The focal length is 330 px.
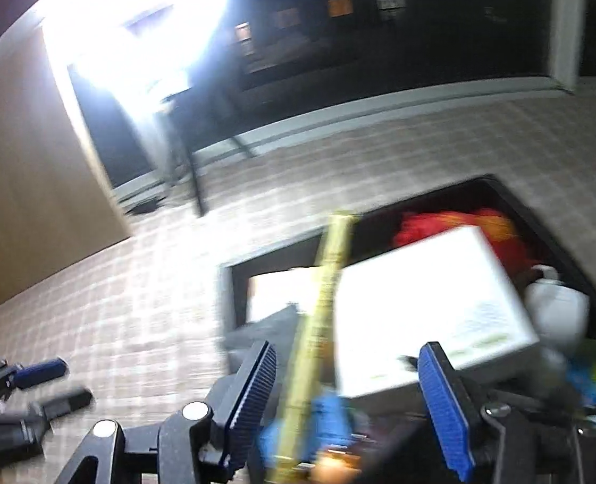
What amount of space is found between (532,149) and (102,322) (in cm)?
68.1

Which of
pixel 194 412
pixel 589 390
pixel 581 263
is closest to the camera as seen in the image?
pixel 194 412

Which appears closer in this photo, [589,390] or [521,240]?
[589,390]

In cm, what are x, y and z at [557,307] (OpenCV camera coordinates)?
(19.4, 4.7, 18.6)

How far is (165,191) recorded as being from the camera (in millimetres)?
563

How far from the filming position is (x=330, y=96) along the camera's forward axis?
1.800 ft

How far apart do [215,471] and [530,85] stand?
2.526ft

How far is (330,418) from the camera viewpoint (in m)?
0.187

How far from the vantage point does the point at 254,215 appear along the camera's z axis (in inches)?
17.42

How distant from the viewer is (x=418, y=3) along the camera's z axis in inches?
16.77

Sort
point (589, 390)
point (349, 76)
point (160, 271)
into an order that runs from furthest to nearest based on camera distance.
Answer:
point (349, 76) → point (160, 271) → point (589, 390)

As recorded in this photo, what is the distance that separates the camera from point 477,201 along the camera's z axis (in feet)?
1.053

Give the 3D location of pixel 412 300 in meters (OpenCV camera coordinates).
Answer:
(0.077, 0.040, 0.209)

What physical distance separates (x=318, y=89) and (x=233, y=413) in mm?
561

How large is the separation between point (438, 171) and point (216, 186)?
0.342 m

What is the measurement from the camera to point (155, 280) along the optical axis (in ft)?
1.356

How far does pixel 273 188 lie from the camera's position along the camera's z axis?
47.3cm

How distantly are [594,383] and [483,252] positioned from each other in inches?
5.74

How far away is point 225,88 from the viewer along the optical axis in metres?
0.514

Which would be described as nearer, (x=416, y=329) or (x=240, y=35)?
(x=416, y=329)

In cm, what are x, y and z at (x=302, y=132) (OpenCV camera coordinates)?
(0.5, -19.3, 55.7)

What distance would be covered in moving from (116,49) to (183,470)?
519 mm

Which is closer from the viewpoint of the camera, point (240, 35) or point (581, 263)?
point (581, 263)
